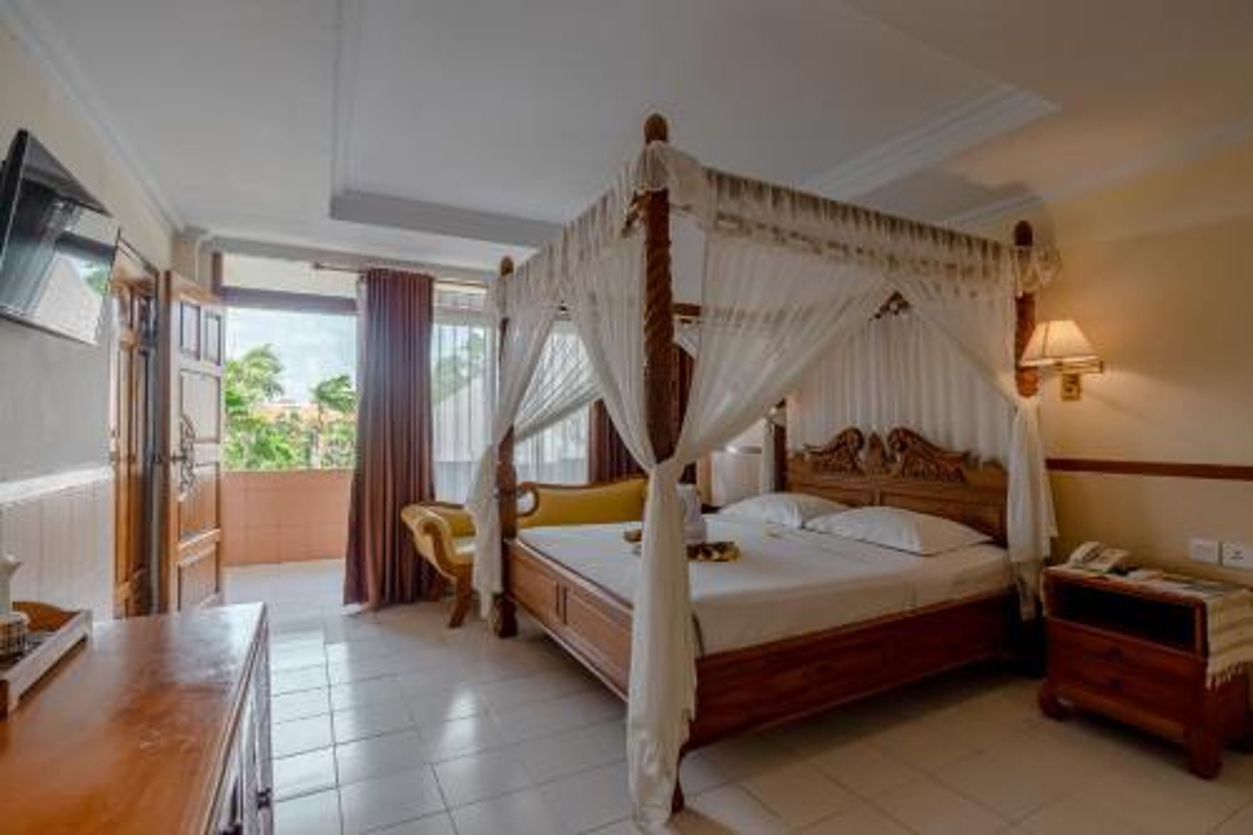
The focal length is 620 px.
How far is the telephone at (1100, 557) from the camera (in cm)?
285.6
